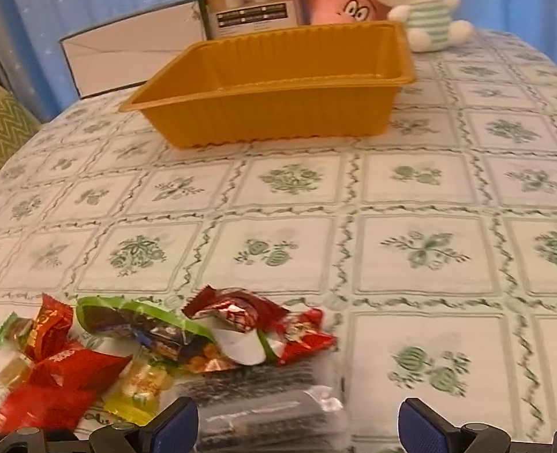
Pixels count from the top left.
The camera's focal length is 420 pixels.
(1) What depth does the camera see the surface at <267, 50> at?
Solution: 0.517 metres
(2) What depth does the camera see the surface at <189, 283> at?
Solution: 0.275 metres
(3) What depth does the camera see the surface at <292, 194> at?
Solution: 0.331 metres
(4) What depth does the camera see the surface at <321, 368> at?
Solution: 0.185 metres
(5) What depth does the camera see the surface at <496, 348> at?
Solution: 0.192 metres
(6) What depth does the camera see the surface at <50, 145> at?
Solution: 0.560 metres
